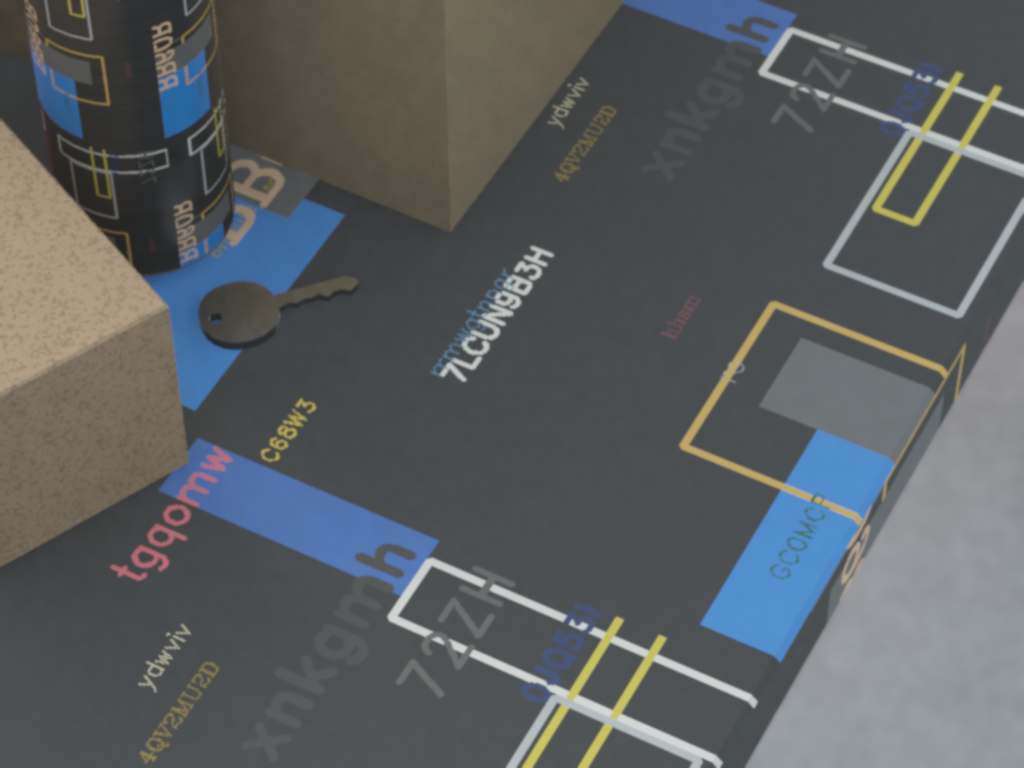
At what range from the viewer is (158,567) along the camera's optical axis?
88.9cm

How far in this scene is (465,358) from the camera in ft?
3.073

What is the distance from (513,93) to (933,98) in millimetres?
135

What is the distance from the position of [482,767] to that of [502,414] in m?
0.120

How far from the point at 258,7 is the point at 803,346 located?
0.188 metres

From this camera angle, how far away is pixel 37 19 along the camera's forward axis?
0.884 m

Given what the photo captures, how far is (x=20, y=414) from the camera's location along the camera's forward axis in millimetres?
850

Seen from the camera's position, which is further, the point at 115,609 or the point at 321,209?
the point at 321,209

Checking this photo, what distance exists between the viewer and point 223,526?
89.8cm

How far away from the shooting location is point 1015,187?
980mm

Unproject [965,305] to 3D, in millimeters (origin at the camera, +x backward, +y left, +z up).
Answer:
(-949, -134, 23)

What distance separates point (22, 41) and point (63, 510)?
18.9 cm

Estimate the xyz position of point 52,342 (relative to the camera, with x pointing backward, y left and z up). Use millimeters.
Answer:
(-850, 122, 11)

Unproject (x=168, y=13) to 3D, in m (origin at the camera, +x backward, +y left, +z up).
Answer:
(-0.877, 0.094, 0.101)

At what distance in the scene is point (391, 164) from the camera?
959 millimetres

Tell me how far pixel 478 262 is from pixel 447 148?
3.9 cm

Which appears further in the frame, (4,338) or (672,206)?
(672,206)

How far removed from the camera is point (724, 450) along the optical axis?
3.000 feet

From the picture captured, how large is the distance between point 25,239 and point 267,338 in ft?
0.308

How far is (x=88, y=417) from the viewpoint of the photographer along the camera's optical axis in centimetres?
86.9

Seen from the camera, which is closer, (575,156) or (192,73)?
(192,73)
